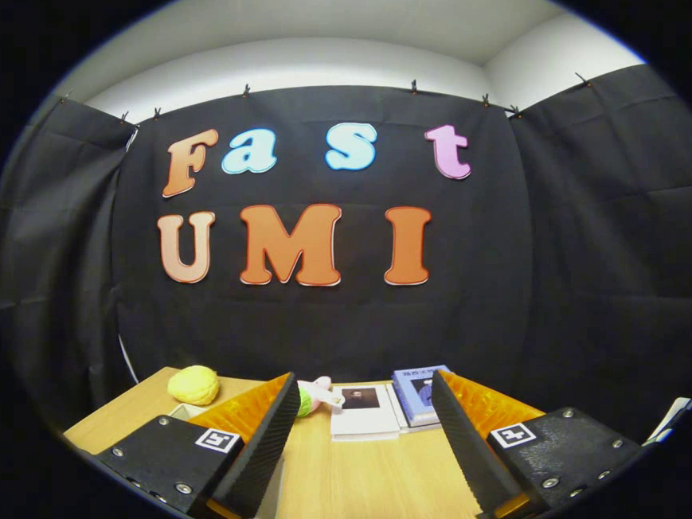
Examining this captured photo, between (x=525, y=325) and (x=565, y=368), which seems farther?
(x=525, y=325)

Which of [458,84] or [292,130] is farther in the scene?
[458,84]

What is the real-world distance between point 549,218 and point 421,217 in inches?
21.79

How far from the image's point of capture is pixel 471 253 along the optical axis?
91.2cm

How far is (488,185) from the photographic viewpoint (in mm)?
924

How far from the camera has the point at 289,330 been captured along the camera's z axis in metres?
0.890

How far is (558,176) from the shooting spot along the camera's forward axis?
755mm

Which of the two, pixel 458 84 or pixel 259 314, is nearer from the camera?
pixel 259 314

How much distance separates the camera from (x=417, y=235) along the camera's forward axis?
90.0cm

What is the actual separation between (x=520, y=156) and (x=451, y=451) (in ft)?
4.360

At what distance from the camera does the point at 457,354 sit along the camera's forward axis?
886mm

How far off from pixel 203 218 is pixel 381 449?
40.26 inches

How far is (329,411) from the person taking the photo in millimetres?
609

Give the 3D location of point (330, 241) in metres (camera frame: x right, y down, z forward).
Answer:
(-0.052, -0.071, 0.893)

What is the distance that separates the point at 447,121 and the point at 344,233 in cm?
73.9

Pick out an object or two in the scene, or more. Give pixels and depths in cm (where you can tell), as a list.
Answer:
- wooden tabletop (357,488)
- black cloth wall (564,288): 71.6 cm
- small plush toy (318,394): 57.4 cm
- white book (363,419): 52.2 cm
- blue book (419,396): 51.8 cm

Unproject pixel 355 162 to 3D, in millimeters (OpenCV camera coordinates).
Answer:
(30, -413, 911)

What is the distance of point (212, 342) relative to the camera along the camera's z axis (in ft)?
2.911
